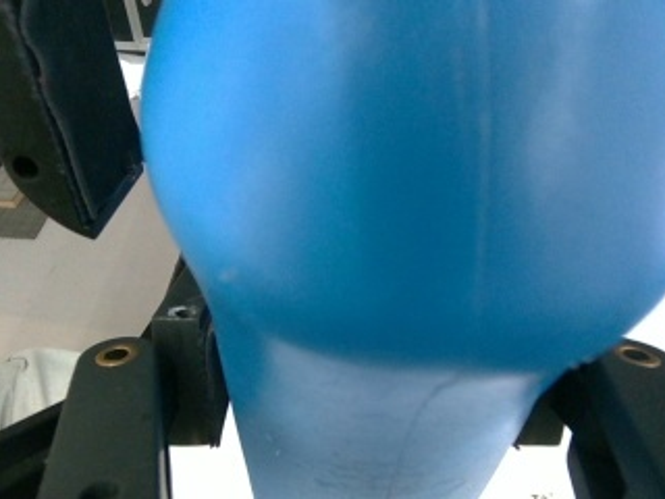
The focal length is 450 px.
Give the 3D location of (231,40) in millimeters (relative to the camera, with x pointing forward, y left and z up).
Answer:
(42, 9, 20)

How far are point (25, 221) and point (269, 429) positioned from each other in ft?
4.756

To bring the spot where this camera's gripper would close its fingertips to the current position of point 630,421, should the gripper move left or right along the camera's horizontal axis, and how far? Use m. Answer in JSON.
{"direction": "right", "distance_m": 0.036}

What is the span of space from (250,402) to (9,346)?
46.51 inches

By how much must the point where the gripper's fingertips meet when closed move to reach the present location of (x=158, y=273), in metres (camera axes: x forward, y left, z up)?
(1.035, 0.453, -0.056)

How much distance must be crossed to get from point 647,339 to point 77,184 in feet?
1.323

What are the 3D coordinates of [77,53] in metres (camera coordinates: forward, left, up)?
(0.059, 0.035, 0.027)

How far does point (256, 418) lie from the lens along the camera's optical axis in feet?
0.234

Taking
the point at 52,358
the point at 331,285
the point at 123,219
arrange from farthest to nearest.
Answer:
the point at 123,219 > the point at 52,358 > the point at 331,285

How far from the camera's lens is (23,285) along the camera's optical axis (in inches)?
42.83

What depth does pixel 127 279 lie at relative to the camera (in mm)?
1126

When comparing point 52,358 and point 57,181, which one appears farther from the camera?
point 52,358

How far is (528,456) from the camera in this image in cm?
28.4

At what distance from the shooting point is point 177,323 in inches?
2.95

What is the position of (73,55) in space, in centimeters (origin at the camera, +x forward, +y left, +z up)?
(5.8, 3.5, 2.6)

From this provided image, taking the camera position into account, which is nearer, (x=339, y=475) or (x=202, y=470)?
(x=339, y=475)

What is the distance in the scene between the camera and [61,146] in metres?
0.056

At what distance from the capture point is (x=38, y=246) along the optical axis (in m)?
1.177

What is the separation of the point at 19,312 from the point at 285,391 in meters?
1.240

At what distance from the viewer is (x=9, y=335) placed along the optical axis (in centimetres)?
99.8

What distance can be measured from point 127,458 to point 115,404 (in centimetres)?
1.1

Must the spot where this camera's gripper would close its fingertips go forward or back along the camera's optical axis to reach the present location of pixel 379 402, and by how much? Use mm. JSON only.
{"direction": "back", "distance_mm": 56}

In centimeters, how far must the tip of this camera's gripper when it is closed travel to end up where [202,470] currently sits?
21.1

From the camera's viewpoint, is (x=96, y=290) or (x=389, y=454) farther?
(x=96, y=290)

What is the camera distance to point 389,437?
64mm

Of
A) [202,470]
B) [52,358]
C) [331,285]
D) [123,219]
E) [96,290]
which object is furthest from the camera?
[123,219]
